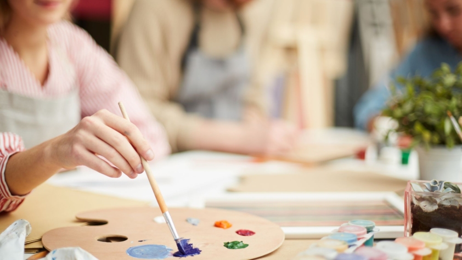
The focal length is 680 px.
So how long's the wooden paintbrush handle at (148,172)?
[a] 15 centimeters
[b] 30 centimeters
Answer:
a
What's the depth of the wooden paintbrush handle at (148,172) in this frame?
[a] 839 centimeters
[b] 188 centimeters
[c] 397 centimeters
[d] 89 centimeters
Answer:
d
